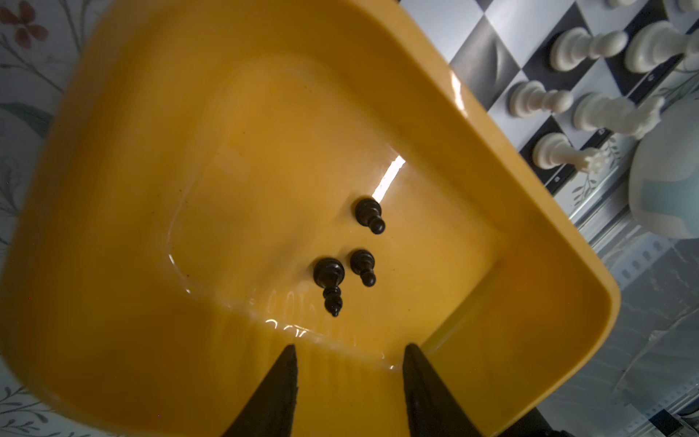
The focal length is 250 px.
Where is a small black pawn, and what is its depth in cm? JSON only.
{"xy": [362, 263], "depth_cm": 14.8}
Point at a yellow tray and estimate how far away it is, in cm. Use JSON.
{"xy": [241, 114], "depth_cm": 11.2}
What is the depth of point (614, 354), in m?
0.288
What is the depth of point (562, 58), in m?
0.113
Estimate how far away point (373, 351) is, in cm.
19.9
